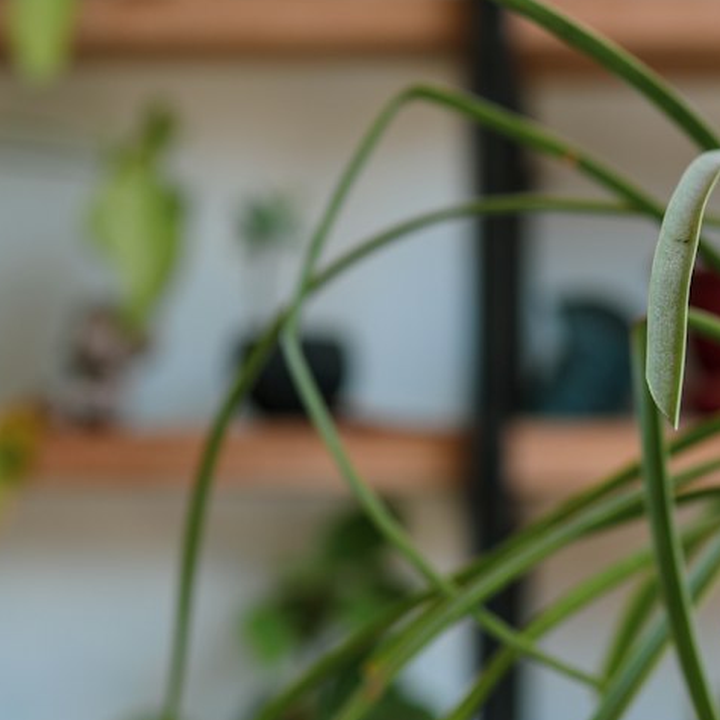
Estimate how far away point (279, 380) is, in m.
2.48
